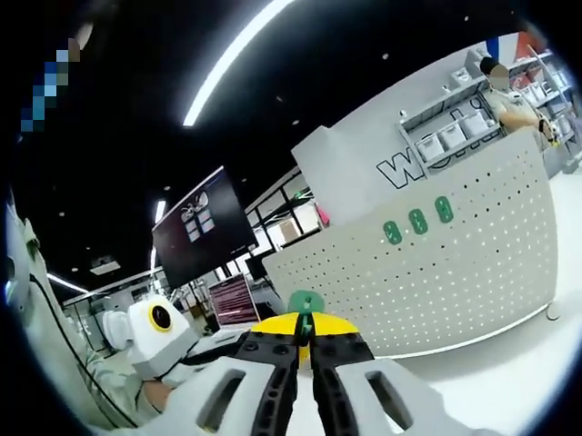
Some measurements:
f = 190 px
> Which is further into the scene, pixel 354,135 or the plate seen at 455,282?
pixel 354,135
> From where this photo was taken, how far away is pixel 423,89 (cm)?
182.7
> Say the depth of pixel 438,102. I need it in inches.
55.9
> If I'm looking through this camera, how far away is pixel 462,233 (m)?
0.237
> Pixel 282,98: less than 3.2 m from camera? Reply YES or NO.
YES
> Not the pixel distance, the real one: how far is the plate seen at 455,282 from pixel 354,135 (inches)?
112.0
